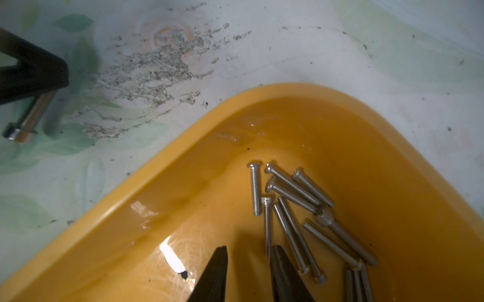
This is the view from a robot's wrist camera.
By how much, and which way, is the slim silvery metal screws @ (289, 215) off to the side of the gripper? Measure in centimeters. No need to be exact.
About 3 centimeters to the right, I think.
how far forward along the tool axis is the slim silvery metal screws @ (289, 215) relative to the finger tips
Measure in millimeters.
The slim silvery metal screws @ (289, 215): 25 millimeters.
